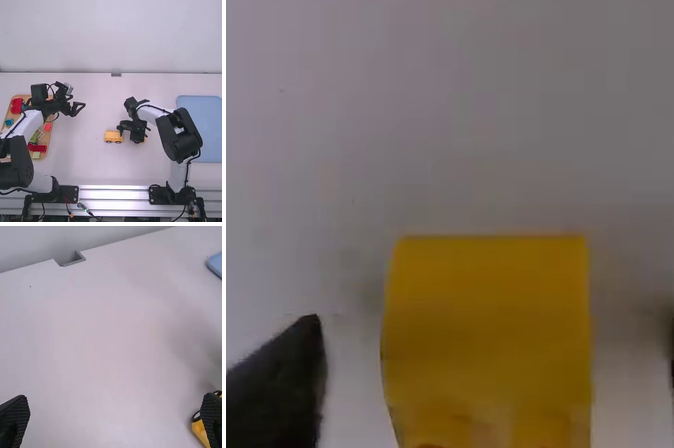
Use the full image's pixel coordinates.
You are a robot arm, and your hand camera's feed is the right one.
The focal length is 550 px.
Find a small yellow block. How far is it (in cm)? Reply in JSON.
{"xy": [484, 320], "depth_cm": 7.8}
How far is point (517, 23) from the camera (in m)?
0.07
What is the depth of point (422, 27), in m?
0.07
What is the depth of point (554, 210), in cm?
8.8
